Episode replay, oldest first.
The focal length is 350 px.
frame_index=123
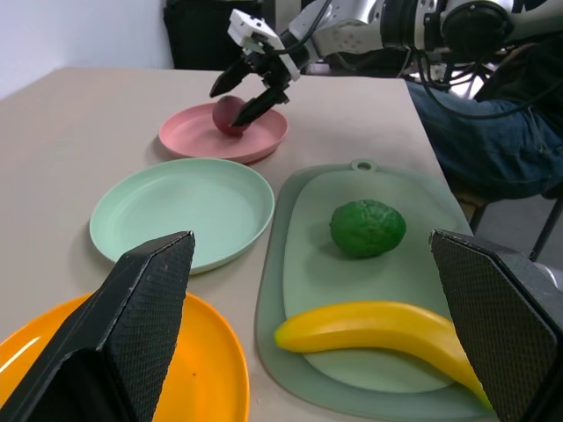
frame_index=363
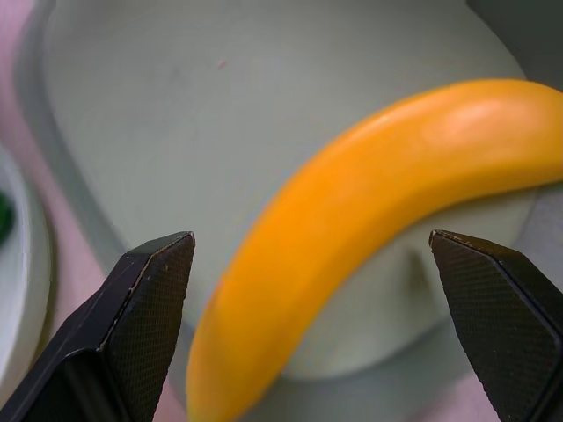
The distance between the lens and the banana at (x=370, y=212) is ten centimetres.
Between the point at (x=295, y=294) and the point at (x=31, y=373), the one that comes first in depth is the point at (x=31, y=373).
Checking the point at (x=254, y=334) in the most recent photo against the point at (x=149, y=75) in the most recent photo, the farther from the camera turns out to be the point at (x=149, y=75) in the most recent photo.
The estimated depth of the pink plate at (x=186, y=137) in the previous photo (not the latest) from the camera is fifty-two centimetres.
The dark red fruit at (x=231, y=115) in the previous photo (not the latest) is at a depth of fifty centimetres.
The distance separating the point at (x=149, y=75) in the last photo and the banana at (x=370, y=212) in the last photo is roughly fourteen centimetres.
